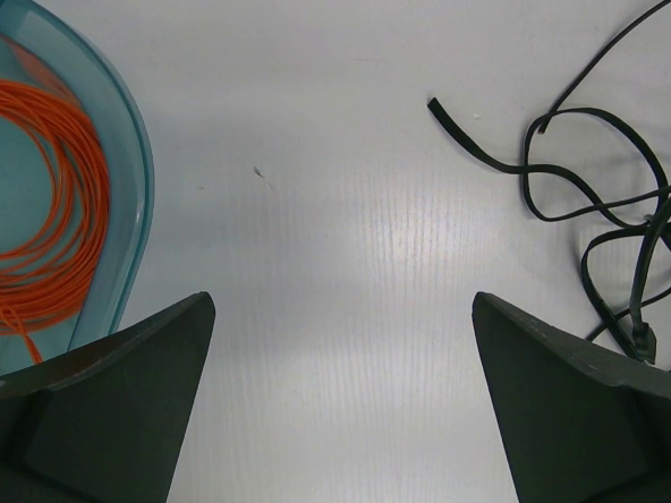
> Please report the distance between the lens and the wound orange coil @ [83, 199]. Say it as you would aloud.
twenty-four centimetres
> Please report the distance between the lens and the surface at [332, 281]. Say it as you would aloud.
twenty-seven centimetres
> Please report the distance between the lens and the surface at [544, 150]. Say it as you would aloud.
twenty-seven centimetres
